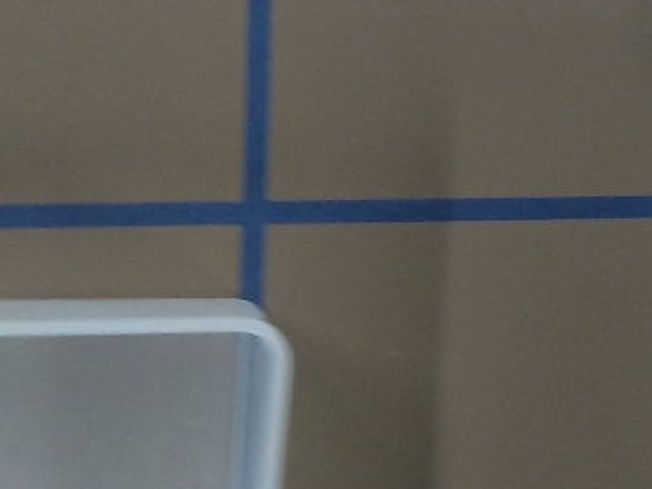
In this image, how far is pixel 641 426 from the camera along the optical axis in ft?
1.244

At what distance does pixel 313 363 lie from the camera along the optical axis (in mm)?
366

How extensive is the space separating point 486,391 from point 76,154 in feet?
0.647

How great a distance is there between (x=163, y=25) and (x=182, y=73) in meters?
0.021

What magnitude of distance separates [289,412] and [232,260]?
6.8 cm

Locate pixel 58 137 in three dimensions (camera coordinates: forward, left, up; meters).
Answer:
(0.351, 0.107, 0.043)

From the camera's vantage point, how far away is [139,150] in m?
0.353

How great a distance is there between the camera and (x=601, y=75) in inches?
14.36

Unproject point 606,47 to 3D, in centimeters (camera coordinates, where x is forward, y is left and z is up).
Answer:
(36.4, -12.2, 8.6)

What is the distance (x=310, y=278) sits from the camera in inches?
14.29

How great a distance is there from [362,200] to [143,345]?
107mm

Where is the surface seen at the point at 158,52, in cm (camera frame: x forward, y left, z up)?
(35.1, 6.8, 7.8)

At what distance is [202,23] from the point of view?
1.151 ft

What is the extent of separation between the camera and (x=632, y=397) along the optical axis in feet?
1.239

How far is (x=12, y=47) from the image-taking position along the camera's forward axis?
34.6 centimetres

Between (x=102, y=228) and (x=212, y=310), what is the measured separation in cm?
5.5

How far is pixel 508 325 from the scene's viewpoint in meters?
0.371
